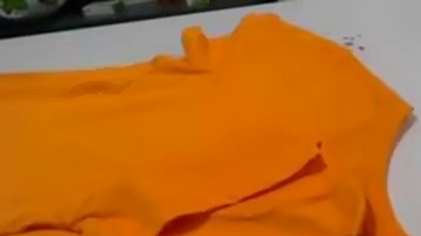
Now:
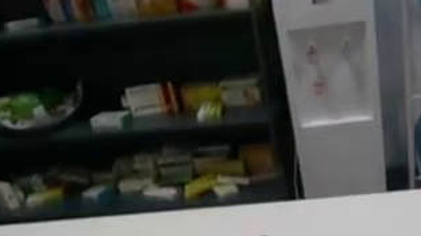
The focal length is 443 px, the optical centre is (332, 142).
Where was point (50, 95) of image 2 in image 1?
out of view
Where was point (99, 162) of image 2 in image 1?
hidden
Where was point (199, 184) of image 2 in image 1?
hidden
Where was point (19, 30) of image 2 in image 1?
out of view
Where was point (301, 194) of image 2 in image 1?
hidden
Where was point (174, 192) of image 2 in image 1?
hidden
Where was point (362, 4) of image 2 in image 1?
out of view
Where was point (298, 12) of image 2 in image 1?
out of view
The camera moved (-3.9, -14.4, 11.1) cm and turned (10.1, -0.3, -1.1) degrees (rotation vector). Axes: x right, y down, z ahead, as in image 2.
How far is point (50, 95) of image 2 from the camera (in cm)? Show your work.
Match in image 1: out of view, so can't triangulate
Depth ≈ 176.6 cm
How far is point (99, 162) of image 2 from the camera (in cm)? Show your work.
Match in image 1: hidden, so can't triangulate
Depth ≈ 194.4 cm
